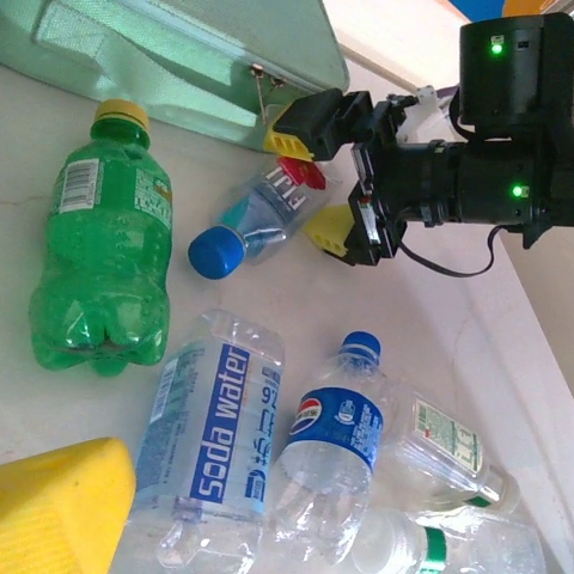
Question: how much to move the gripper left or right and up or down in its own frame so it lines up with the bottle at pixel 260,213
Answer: 7.3 cm to the left, 2.6 cm down.

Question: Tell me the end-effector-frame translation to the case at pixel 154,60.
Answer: 13.3 cm to the left, 7.3 cm up, 25.9 cm forward.

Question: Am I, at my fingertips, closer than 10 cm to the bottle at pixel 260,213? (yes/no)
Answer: No.

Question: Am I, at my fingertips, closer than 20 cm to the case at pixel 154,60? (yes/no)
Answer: No.

